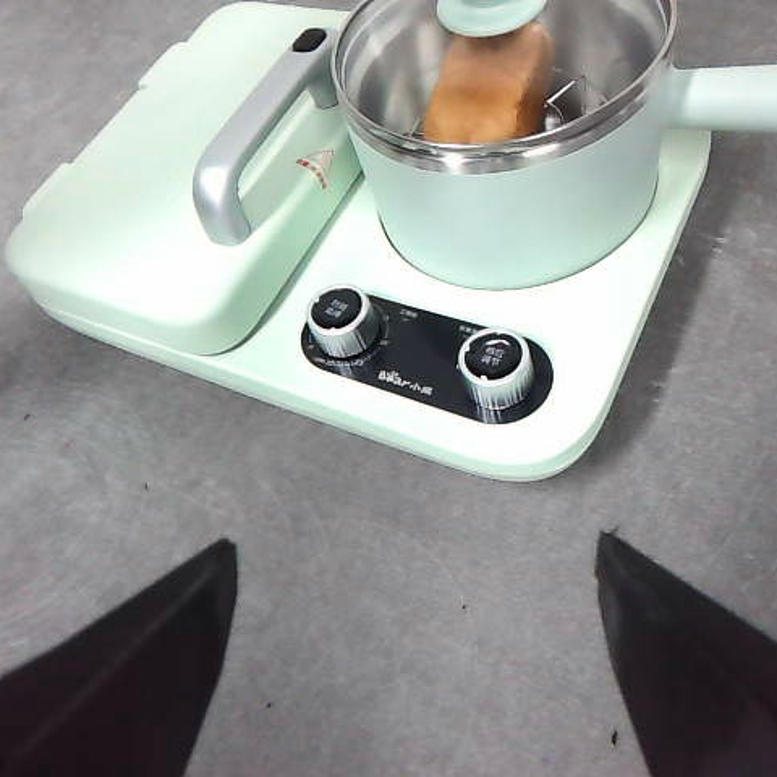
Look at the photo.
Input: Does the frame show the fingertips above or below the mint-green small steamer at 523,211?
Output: below
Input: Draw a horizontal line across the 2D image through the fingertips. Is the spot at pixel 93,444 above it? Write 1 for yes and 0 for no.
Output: 1
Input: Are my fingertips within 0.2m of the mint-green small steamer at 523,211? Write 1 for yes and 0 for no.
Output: 0
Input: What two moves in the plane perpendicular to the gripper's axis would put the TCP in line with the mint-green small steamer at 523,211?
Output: right: 0.049m; up: 0.027m
